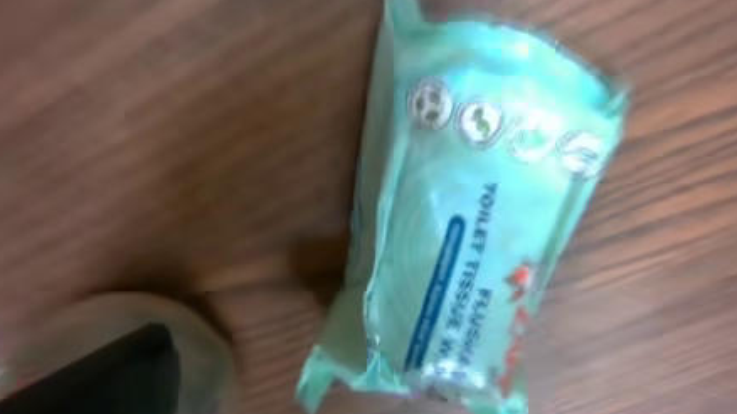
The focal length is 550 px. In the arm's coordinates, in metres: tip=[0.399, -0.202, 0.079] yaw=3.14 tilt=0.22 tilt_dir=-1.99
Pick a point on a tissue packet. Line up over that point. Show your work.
Tissue packet: pixel (473, 216)
Where the gripper would land: (429, 242)
Gap right in the image: about 0.012 m
Gap up in the image: about 0.007 m
Image right, in the arm's axes = (cos(yaw), sin(yaw)) = (cos(3.14), sin(3.14)) = (-1.000, 0.002)
Image up, in the arm's axes = (-sin(yaw), cos(yaw)) = (-0.002, -1.000)
Move = gap right * image right + gap up * image up = 0.012 * (-1.000, 0.002) + 0.007 * (-0.002, -1.000) = (-0.012, -0.007) m
New position = tip + move = (0.399, -0.202) + (-0.012, -0.007) = (0.387, -0.209) m
Length of the move = sqrt((-0.012)^2 + (-0.007)^2) = 0.014 m
Lined up before the move (within 0.02 m)? 0.014 < 0.02, so yes
